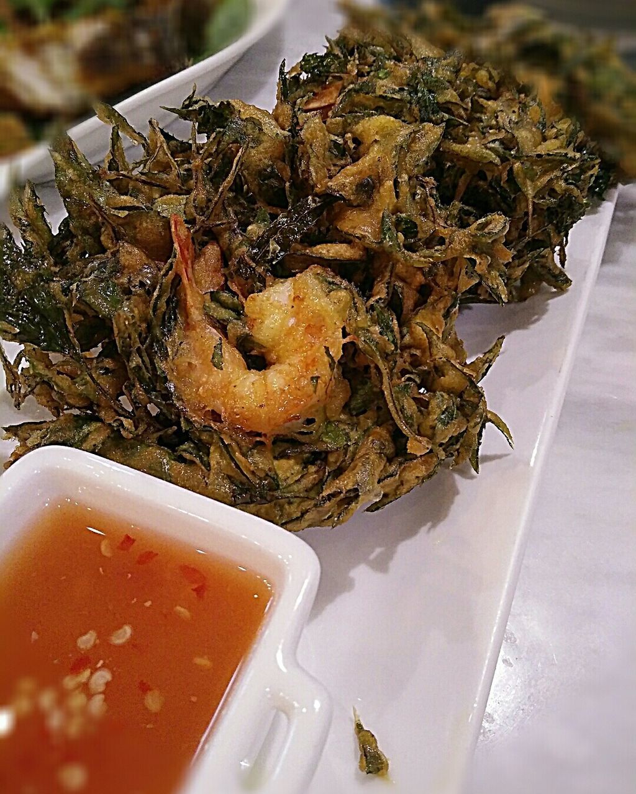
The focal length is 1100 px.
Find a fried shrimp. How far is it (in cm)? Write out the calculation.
Position in the image: (281, 342)
Edge pixels: (171, 345), (338, 357)
Size in the image = √((338 − 171)² + (357 − 345)²) = 167 px
Actual size ≈ 4.1 cm
Distance = focal length × actual size / size in the image = 1100 × 4.1 / 167 = 27.0 cm
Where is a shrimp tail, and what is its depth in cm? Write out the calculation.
Position in the image: (186, 268)
Edge pixels: (177, 215), (195, 321)
Size in the image = √((195 − 177)² + (321 − 215)²) = 108 px
Actual size ≈ 2.7 cm
Distance = focal length × actual size / size in the image = 1100 × 2.7 / 108 = 27.5 cm
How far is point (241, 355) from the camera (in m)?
0.270
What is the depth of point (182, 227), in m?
0.276
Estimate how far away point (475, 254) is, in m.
0.291
